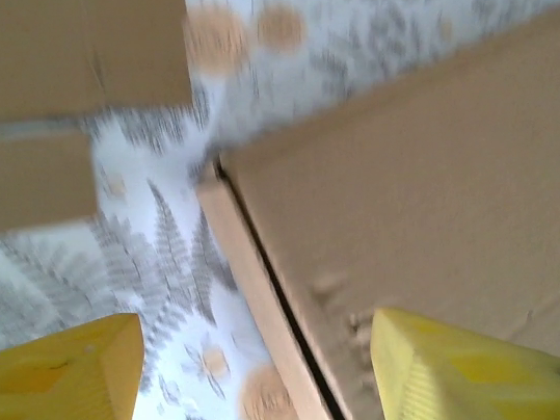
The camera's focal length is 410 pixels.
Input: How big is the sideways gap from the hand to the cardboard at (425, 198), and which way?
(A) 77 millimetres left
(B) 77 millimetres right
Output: (B) 77 millimetres right
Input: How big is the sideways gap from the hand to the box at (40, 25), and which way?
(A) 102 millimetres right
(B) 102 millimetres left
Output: (B) 102 millimetres left
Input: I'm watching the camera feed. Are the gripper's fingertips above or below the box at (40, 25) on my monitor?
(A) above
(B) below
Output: (B) below
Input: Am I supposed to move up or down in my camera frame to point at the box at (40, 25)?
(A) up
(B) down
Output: (A) up
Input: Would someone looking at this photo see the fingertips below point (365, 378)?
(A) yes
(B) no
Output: (B) no
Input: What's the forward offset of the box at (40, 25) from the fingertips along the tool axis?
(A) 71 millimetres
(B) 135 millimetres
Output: (B) 135 millimetres
